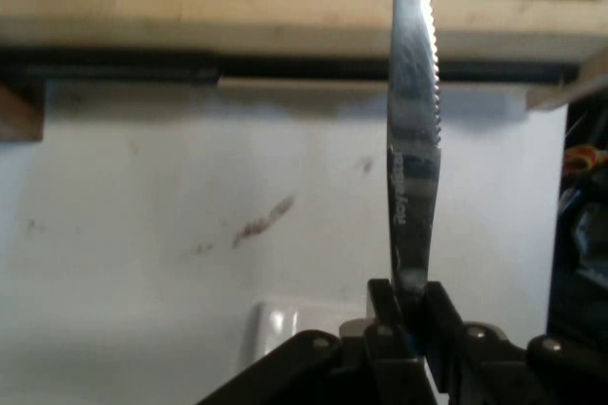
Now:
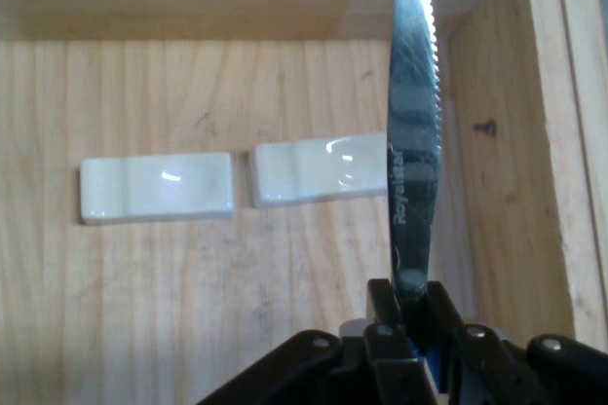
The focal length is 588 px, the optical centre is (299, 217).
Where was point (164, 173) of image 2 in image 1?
out of view
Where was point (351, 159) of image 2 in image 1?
out of view
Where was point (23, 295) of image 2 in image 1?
out of view
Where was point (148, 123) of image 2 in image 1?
out of view
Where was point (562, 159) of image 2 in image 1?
out of view
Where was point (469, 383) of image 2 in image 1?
on the gripper
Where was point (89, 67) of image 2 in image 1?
out of view
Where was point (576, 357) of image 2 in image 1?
on the gripper
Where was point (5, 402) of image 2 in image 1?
out of view
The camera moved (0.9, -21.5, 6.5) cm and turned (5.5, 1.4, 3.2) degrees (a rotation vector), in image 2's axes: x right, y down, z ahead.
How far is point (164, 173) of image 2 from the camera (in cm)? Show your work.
Same point in image 1: out of view, so can't triangulate
Depth by eye ≈ 29.6 cm
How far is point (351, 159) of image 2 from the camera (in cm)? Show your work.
Same point in image 1: out of view, so can't triangulate
Depth by eye ≈ 31.2 cm
